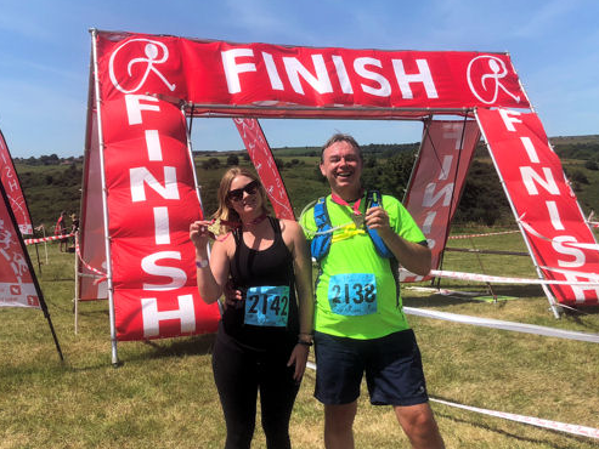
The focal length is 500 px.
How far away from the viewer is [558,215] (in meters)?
7.58

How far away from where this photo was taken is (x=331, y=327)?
250 cm

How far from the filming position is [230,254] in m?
2.54

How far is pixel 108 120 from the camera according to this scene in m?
5.90

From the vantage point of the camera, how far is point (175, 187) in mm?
5901

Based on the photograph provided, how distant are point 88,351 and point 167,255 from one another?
5.71ft

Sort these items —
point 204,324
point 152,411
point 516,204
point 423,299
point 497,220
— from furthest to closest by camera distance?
point 497,220, point 423,299, point 516,204, point 204,324, point 152,411

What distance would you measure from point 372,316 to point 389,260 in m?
0.30

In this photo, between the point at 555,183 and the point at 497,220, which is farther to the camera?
the point at 497,220

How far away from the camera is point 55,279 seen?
12161 mm

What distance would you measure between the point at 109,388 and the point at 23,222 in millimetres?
8822

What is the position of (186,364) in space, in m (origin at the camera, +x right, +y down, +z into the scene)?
(-1.27, 1.57, 5.58)

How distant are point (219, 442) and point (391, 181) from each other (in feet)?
116

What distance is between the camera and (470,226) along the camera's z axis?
24473 millimetres

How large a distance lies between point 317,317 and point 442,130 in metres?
7.69

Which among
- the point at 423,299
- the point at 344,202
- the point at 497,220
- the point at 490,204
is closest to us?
the point at 344,202

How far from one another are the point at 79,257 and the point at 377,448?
5864mm

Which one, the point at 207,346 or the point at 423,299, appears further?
the point at 423,299

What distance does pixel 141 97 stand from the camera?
6147mm

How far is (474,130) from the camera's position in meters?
9.23

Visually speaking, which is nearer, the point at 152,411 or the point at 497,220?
the point at 152,411

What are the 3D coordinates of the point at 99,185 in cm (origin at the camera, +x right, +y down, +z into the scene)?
(-301, -60, 732)

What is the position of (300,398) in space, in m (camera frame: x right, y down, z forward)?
(0.01, 1.64, 4.74)
